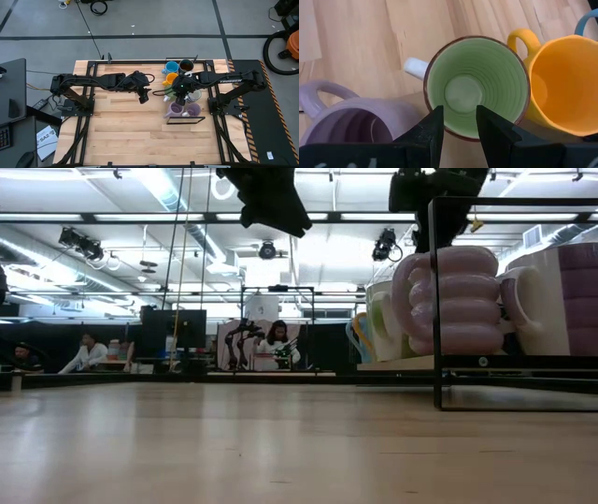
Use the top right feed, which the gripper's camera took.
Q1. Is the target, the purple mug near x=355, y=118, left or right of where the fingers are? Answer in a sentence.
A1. The purple mug near x=355, y=118 is positioned to the gripper's left.

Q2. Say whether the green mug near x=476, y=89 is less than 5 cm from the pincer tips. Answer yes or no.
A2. No

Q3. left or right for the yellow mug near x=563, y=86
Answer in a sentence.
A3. Relative to the end effector, the yellow mug near x=563, y=86 falls on the right.

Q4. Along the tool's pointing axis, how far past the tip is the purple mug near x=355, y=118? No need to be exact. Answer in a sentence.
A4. Depth-wise, along the approach, the purple mug near x=355, y=118 lies in front of the fingers by 4 cm.

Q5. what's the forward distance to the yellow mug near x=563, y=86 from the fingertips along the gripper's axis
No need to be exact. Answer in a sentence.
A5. Depth-wise, along the approach, the yellow mug near x=563, y=86 lies in front of the fingers by 8 cm.

